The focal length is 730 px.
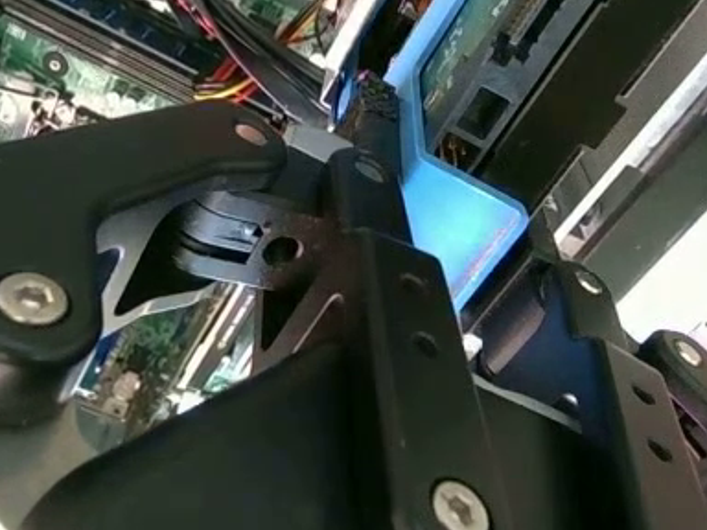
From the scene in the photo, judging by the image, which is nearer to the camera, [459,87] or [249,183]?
[249,183]

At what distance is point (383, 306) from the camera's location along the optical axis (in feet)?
0.273

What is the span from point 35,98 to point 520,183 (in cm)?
28.2

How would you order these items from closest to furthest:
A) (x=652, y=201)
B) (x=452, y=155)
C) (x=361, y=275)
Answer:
1. (x=361, y=275)
2. (x=452, y=155)
3. (x=652, y=201)

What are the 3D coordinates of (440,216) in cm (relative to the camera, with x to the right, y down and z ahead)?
(1.5, -0.9, 12.9)

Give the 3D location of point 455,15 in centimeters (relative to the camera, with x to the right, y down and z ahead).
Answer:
(2.1, -5.1, 14.5)

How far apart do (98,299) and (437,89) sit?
0.301ft

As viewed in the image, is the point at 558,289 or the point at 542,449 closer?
the point at 542,449

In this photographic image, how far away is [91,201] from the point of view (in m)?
0.083

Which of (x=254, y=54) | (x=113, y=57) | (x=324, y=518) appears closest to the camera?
(x=324, y=518)

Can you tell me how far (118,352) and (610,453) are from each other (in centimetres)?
39.3

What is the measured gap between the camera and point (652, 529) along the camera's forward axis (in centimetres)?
7.2

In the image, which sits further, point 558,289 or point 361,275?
point 558,289

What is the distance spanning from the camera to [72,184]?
83 mm

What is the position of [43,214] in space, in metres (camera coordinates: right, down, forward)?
(-0.033, -0.005, 0.078)

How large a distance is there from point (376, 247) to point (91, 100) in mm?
299

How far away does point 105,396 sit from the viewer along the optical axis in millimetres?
427

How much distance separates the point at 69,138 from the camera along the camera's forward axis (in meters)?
0.090

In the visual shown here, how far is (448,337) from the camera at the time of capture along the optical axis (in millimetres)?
84

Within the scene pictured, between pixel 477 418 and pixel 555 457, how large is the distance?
0.016 metres

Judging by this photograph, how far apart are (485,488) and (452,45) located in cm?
10.1

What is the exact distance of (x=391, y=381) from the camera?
73 mm

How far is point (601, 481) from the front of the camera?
82 mm
